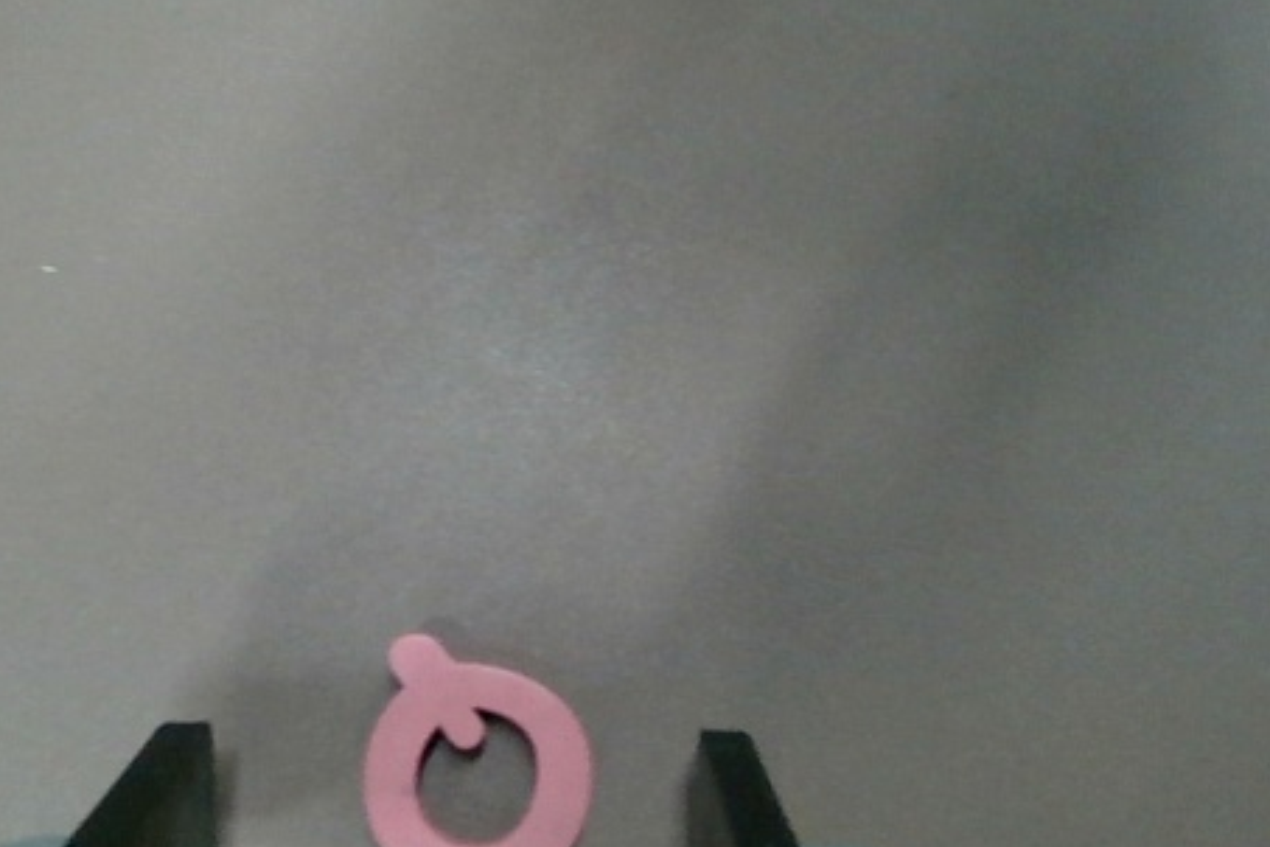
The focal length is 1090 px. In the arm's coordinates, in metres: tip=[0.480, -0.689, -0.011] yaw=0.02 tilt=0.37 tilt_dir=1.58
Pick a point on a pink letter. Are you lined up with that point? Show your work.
Pink letter: pixel (478, 769)
Going straight down, the gripper lands at: (453, 804)
Gap right in the picture ≈ 0.004 m
Gap up in the picture ≈ 0.005 m
Picture right, in the arm's axes = (cos(yaw), sin(yaw)) = (cos(0.02), sin(0.02)) = (1.000, 0.020)
Picture up, in the arm's axes = (-sin(yaw), cos(yaw)) = (-0.020, 1.000)
Move = gap right × picture right + gap up × picture up = 0.004 × (1.000, 0.020) + 0.005 × (-0.020, 1.000) = (0.004, 0.005) m
New position = tip + move = (0.480, -0.689) + (0.004, 0.005) = (0.484, -0.684) m
Distance to move = √(0.004² + 0.005²) = 0.006 m
Lined up (within 0.02 m)? 0.006 < 0.02, so yes
